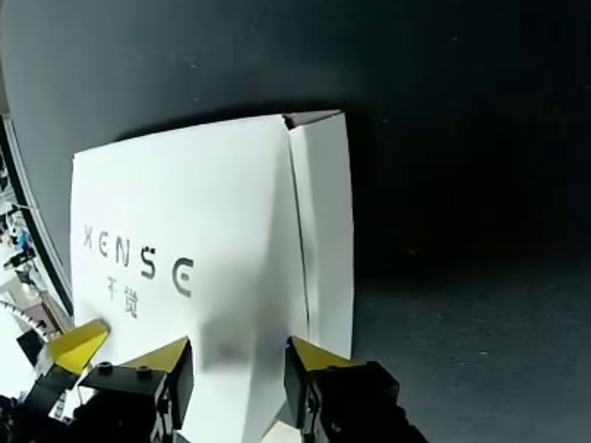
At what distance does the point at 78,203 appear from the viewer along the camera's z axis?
6.92 inches

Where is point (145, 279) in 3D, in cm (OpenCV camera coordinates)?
(-7.2, 2.8, 13.5)

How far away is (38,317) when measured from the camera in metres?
2.099

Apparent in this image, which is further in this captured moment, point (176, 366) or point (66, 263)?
point (66, 263)

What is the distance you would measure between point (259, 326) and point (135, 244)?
0.080 metres

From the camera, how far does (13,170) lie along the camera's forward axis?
0.834 meters

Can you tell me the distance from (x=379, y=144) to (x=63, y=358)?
19.4 centimetres

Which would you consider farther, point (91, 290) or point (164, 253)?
point (91, 290)

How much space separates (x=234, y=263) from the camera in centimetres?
10.7

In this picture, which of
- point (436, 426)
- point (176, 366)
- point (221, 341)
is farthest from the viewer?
point (436, 426)

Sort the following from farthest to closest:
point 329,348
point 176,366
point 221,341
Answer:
point 329,348 > point 221,341 > point 176,366

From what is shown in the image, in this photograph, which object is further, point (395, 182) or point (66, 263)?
point (66, 263)

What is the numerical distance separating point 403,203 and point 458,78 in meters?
0.055

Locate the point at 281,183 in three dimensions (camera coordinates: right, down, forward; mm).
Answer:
(-4, -12, 98)

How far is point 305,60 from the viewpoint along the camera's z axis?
117 millimetres

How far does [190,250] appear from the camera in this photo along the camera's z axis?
0.386 ft

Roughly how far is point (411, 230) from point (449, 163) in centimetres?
3.3

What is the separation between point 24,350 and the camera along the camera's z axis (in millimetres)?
1965

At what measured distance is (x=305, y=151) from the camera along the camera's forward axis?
0.312 ft

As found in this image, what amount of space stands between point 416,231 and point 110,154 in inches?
6.36

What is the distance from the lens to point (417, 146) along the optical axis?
109 mm

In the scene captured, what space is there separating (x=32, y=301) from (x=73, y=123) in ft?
10.367

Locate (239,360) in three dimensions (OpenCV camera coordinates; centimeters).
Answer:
(-2.0, 5.2, 10.5)
